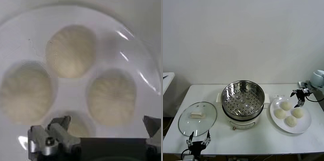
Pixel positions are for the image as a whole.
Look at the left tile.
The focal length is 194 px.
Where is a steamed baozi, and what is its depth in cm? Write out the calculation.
Location: (71, 51)
Opposite edges: (70, 25), (70, 77)
Size in pixels = 77 - 25 = 52 px
Physical size: about 8.6 cm
Depth = focal length * physical size / size in pixels = 194 * 8.6 / 52 = 32.1 cm
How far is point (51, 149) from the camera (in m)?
0.14
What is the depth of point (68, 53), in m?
0.32
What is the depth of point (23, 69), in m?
0.31
